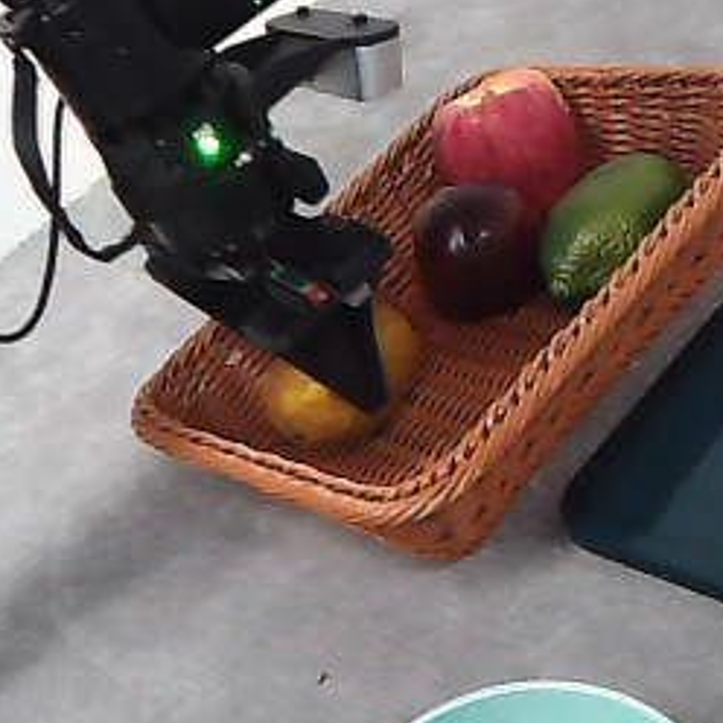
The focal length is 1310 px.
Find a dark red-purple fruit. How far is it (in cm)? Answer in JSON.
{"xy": [476, 243], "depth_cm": 59.2}
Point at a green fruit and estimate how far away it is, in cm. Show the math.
Position in the image: (613, 217)
Edge pixels: (543, 285), (661, 155)
Size in the image = √((661 − 543)² + (285 − 155)²) = 176 px
Real size ≈ 7.6 cm
Depth = focal length × real size ÷ size in the image = 1310 × 7.6 ÷ 176 = 56.6 cm
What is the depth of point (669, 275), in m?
0.56
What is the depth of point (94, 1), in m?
0.43
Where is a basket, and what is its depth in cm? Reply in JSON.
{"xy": [508, 421], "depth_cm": 49.0}
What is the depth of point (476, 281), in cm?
60.2
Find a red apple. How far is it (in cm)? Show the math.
Position in the image: (514, 135)
Edge pixels: (461, 184), (563, 102)
Size in the image = √((563 − 461)² + (184 − 102)²) = 131 px
Real size ≈ 6.1 cm
Depth = focal length × real size ÷ size in the image = 1310 × 6.1 ÷ 131 = 61.0 cm
